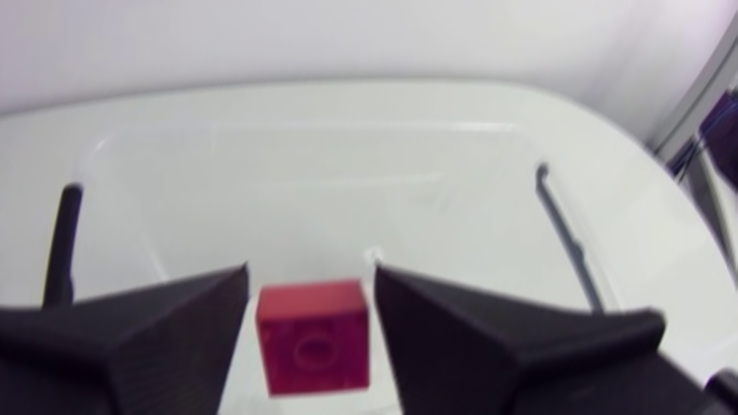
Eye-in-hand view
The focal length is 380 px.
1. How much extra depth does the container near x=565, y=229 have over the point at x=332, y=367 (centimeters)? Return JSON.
{"estimate_cm": 12.5}
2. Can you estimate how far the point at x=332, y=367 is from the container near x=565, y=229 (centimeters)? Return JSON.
{"estimate_cm": 18.9}
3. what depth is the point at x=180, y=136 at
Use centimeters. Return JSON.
{"estimate_cm": 17.4}
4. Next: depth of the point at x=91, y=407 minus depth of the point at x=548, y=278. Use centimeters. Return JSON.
{"estimate_cm": -38.0}
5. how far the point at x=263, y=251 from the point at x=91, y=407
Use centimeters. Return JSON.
{"estimate_cm": 27.7}
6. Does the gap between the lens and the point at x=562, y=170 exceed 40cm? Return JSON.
{"estimate": true}
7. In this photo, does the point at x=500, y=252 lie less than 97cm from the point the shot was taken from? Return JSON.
{"estimate": true}
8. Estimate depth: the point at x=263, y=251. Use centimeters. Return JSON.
{"estimate_cm": 30.4}
